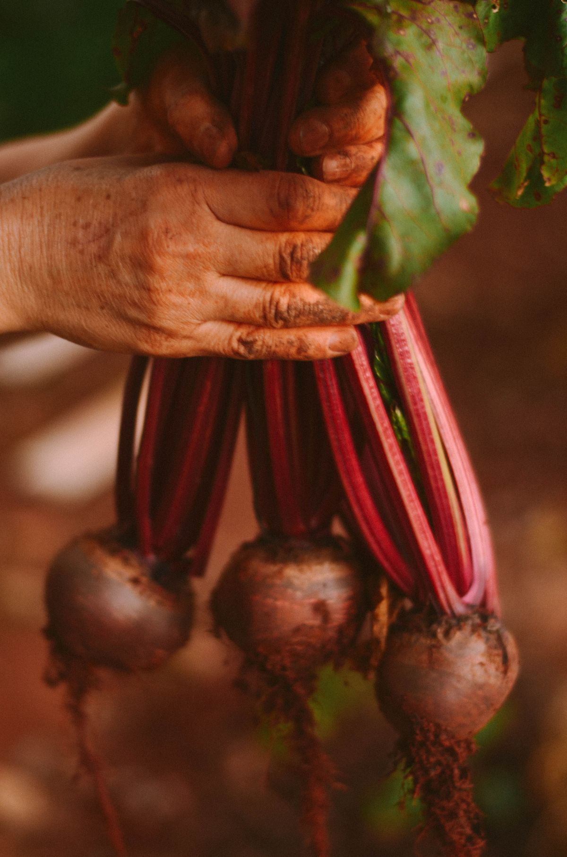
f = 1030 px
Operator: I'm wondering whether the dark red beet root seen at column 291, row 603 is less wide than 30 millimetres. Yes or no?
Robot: no
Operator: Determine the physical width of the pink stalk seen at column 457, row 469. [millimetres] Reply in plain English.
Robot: Something like 8 millimetres.
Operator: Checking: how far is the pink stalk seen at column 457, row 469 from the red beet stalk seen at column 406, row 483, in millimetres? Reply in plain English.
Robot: Approximately 24 millimetres.
